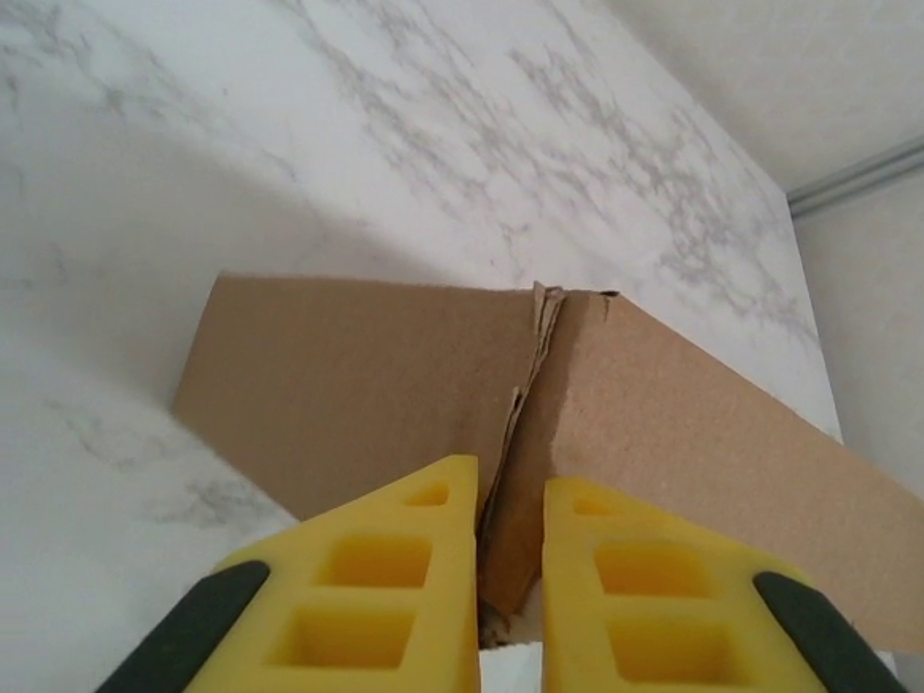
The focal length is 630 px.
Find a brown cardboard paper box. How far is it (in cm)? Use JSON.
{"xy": [327, 386], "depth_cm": 14.0}
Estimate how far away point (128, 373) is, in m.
0.200
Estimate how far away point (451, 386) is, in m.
0.108
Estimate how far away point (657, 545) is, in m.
0.070
